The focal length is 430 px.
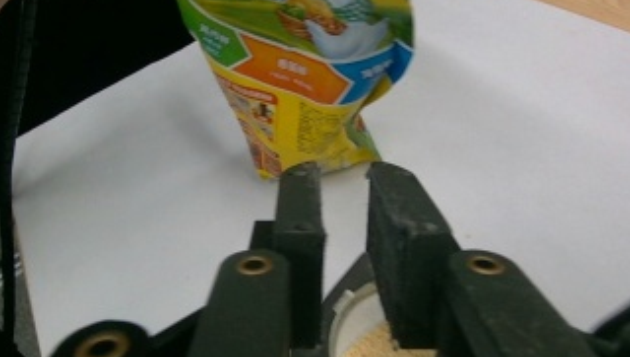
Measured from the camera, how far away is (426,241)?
0.257 feet

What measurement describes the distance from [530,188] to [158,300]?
0.259 meters

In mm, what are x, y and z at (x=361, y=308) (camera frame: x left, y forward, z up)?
(-27, 252, -77)

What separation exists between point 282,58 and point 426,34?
0.745ft

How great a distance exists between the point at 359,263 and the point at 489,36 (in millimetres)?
293

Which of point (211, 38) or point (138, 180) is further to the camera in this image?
point (138, 180)

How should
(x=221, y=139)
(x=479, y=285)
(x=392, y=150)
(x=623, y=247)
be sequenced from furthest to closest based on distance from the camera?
(x=221, y=139) > (x=392, y=150) > (x=623, y=247) > (x=479, y=285)

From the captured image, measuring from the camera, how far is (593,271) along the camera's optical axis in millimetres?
235

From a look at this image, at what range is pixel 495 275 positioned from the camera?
2.77 inches

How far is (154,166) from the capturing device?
1.241 feet

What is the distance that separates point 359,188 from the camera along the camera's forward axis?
311 mm

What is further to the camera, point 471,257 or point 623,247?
point 623,247

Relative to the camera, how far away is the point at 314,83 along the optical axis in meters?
0.231

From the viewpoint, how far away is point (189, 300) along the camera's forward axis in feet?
0.935

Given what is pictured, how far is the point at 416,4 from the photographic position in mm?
444

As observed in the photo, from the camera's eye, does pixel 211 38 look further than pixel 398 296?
Yes

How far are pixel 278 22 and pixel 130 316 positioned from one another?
21.5 cm

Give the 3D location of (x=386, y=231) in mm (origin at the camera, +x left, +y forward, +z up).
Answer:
(-15, 89, -11)

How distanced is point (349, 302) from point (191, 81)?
344 mm

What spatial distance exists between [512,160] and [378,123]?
10.5cm

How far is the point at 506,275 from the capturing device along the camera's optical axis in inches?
2.77

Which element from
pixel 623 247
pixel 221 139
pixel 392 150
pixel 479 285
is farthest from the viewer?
pixel 221 139

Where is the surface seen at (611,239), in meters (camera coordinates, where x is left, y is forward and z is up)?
(-0.169, 0.244, -0.035)
